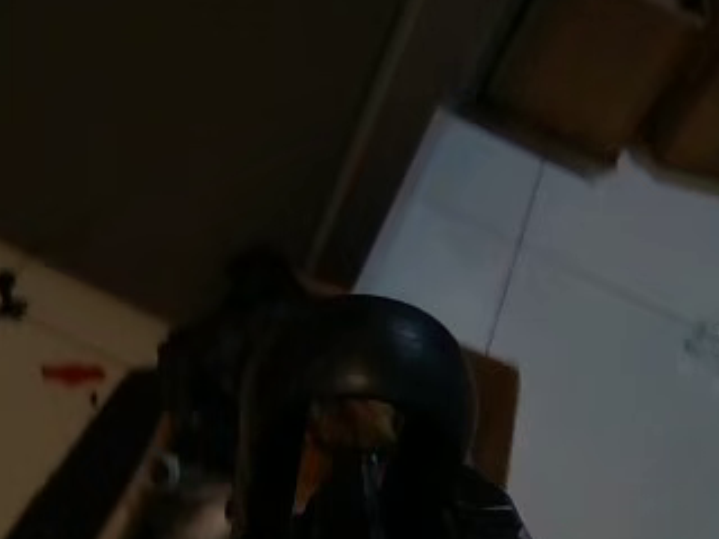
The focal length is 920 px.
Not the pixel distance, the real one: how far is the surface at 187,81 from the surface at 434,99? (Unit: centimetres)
22.6 centimetres
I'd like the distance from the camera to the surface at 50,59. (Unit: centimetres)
87.0 centimetres
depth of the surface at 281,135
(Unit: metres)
0.844 metres
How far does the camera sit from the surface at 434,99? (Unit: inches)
30.9 inches
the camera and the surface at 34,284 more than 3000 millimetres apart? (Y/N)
N
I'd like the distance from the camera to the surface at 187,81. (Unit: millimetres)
841 millimetres
